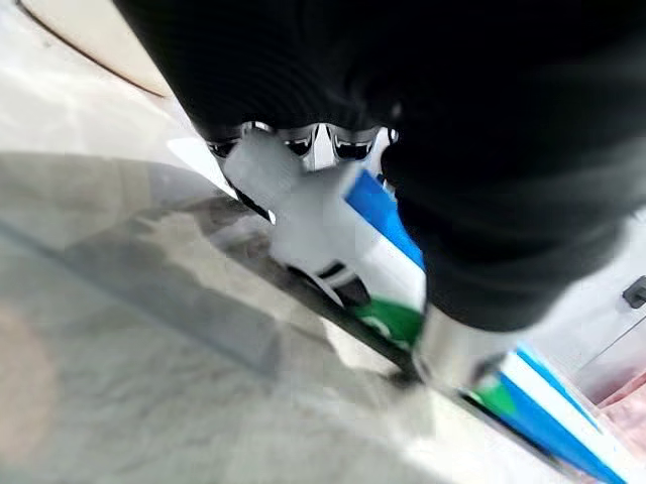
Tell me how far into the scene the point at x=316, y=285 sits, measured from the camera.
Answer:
5.7 in.
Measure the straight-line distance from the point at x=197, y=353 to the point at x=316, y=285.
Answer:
2.5 in.
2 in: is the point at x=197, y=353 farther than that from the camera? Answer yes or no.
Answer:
Yes.
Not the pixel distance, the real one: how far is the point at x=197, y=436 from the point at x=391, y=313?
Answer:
3.2 in.
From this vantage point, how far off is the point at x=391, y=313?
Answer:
5.2 in.
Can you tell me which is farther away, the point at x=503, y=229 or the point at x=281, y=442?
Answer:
The point at x=281, y=442.
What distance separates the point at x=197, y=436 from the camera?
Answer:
3.0 in.
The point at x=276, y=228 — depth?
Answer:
5.0 in.
